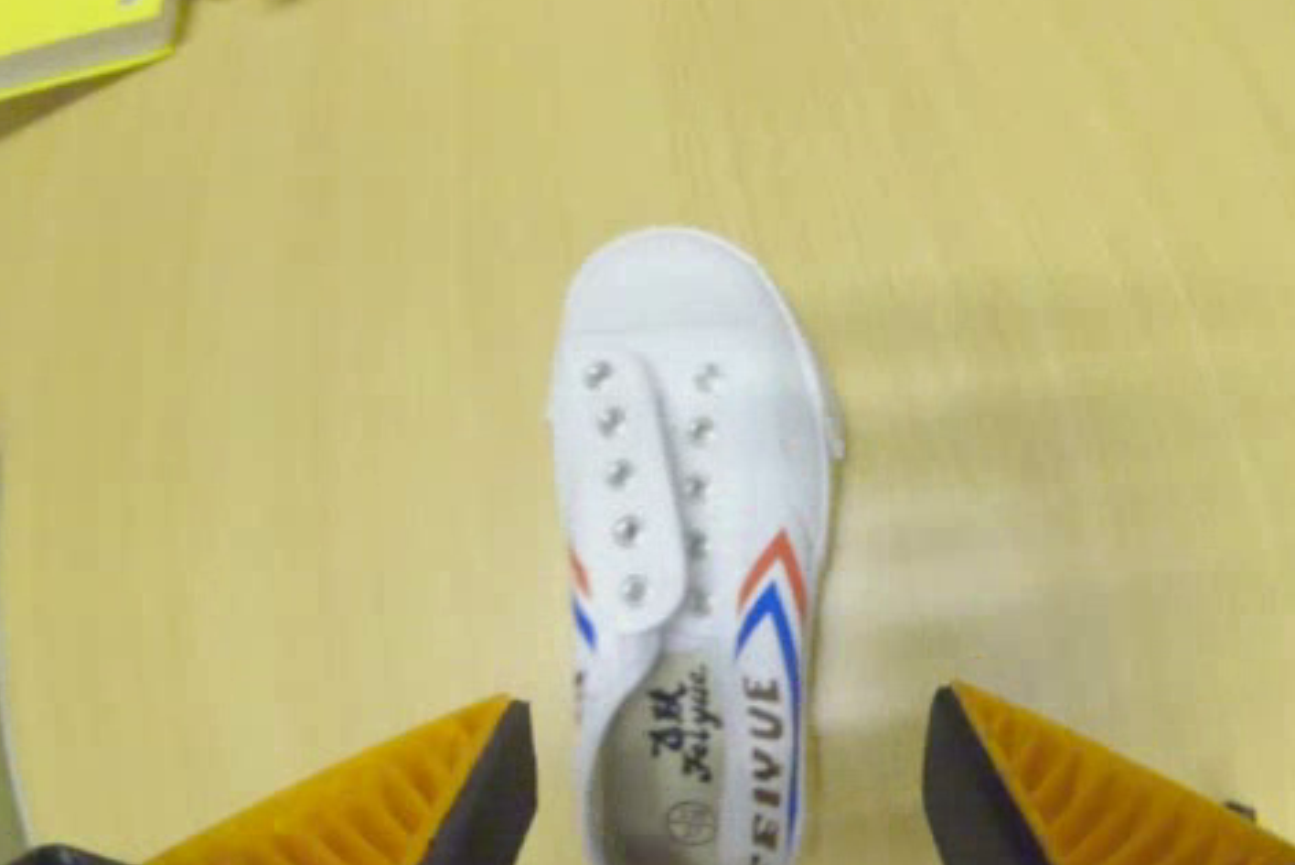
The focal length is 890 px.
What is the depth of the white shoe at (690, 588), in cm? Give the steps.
Real size ≈ 6.1 cm
Edges: (572, 598), (821, 579)
Size in pixels = sqrt((821 - 572)^2 + (598 - 579)^2) = 250 px
Distance = focal length * real size / size in pixels = 890 * 6.1 / 250 = 21.7 cm
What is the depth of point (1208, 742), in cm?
18.5
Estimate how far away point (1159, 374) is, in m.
0.231
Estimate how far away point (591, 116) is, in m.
0.311
